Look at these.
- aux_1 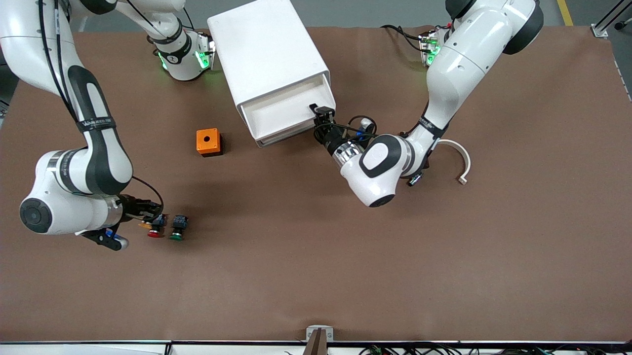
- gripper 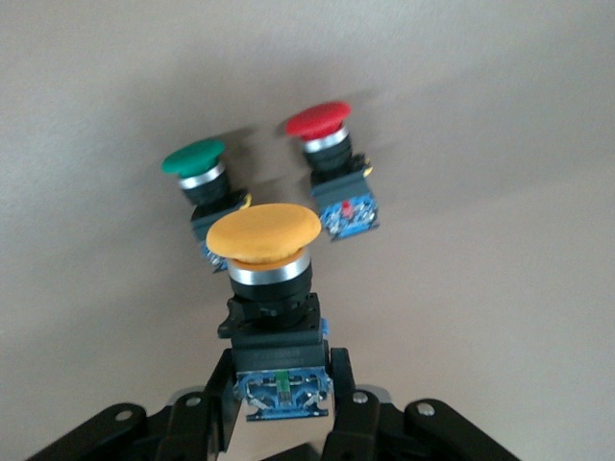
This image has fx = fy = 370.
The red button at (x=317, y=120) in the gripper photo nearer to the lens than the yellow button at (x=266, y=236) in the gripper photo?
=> no
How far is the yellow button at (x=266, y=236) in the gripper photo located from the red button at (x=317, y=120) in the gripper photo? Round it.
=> 10 centimeters
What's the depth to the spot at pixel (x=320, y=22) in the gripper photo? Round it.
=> 21 centimeters
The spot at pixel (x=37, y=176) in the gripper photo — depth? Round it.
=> 24 centimeters
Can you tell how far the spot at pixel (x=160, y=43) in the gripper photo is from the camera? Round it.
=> 21 centimeters
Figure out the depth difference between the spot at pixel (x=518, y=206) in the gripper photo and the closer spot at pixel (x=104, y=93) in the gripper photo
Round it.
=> 4 centimeters
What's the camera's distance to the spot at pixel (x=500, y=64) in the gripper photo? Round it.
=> 22 centimeters
